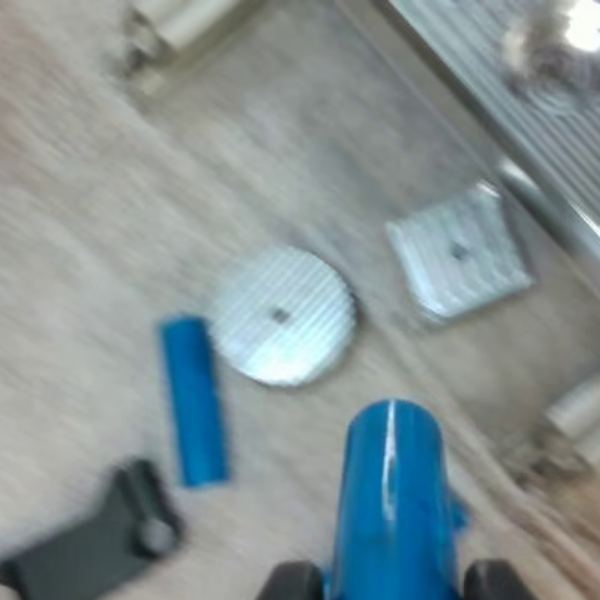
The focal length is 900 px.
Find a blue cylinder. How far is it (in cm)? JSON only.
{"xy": [395, 587], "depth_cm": 10.0}
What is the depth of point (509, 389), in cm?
33.4
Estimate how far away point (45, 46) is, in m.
0.368
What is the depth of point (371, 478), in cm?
12.4
